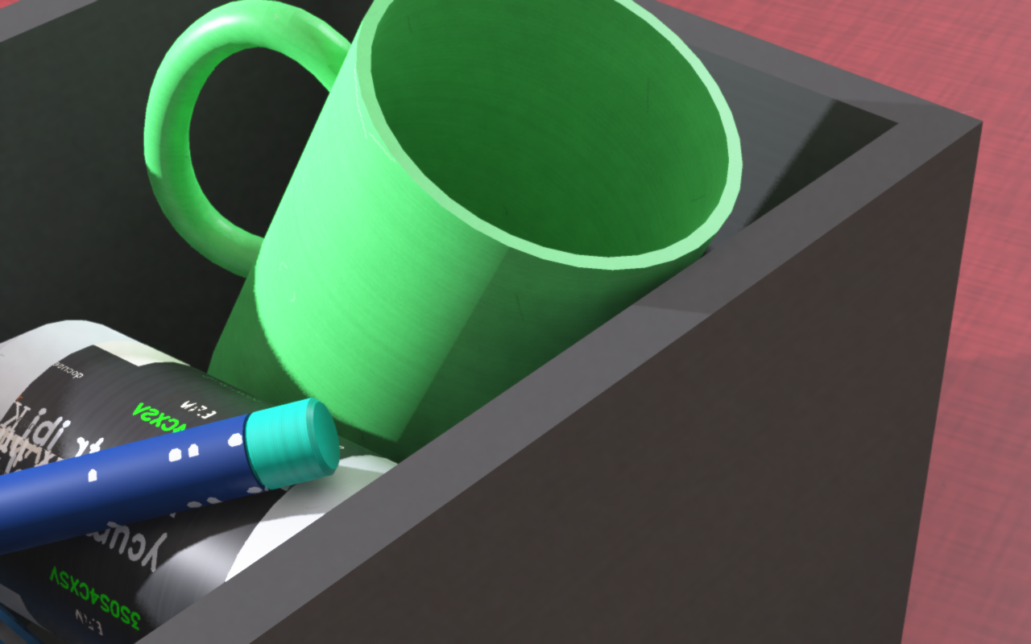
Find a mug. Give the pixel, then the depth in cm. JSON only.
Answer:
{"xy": [408, 261], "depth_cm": 44.7}

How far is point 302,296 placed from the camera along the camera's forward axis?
18.74 inches

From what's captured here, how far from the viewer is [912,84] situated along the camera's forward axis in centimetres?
88.4

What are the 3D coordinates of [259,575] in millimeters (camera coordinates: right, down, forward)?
(-41, 41, 370)

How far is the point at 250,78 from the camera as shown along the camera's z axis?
1.956 feet

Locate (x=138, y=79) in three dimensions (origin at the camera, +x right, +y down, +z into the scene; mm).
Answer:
(-92, -59, 563)

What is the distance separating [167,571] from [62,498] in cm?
2.4

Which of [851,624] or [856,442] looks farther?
[851,624]

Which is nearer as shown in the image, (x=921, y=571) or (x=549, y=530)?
(x=549, y=530)

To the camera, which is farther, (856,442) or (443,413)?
(856,442)

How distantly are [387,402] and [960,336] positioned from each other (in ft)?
1.03

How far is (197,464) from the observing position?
42.7 centimetres

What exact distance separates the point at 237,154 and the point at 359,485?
190mm

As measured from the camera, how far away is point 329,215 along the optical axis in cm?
46.0

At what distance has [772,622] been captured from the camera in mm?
517

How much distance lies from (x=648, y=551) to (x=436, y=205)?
0.08m

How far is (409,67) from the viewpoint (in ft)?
1.64

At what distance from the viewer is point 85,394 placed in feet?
1.52
